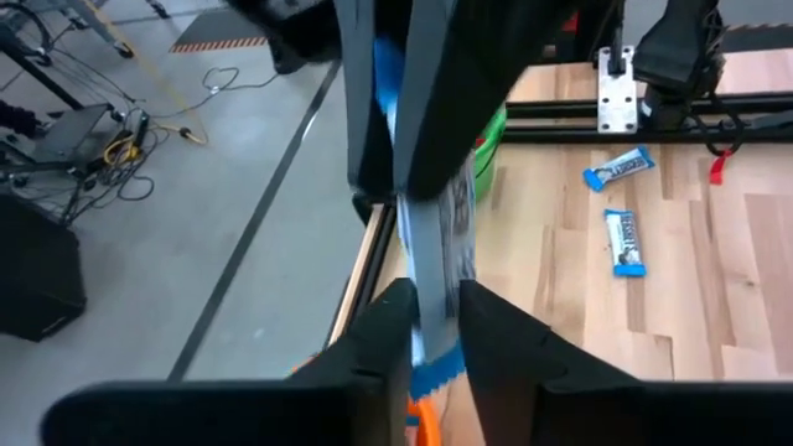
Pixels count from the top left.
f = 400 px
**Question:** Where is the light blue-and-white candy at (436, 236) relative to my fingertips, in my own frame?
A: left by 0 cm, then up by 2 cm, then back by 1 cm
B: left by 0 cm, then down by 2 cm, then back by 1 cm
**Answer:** A

